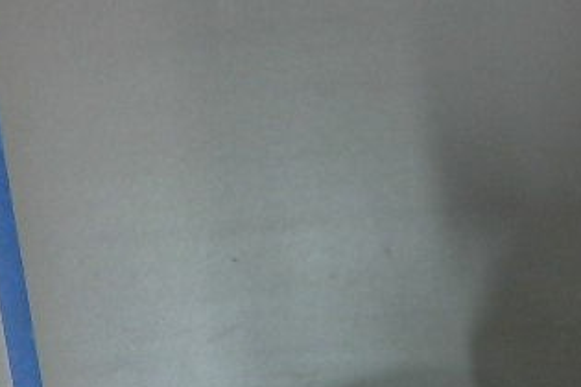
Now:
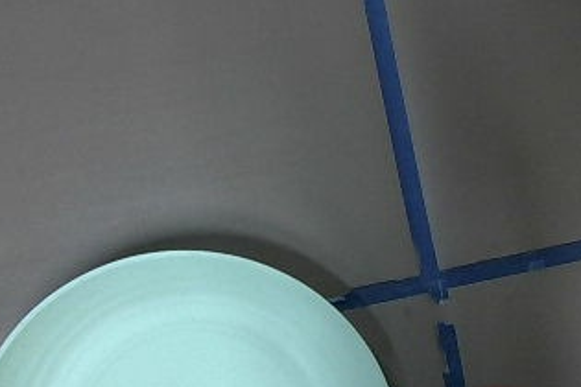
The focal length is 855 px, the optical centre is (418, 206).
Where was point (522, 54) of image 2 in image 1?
out of view
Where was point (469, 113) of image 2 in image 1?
out of view
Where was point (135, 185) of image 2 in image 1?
[348, 328]
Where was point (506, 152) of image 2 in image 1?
out of view
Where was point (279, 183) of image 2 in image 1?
[568, 349]
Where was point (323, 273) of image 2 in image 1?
out of view
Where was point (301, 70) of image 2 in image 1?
out of view
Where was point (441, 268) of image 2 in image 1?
out of view
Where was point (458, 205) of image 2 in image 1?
out of view
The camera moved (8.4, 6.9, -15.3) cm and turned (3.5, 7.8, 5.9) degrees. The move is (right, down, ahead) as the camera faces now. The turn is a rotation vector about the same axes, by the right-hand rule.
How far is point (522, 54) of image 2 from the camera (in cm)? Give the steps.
Same point in image 1: out of view, so can't triangulate
Estimated depth ≈ 42.7 cm
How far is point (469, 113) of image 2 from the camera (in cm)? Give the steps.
Same point in image 1: out of view, so can't triangulate
Estimated depth ≈ 42.7 cm
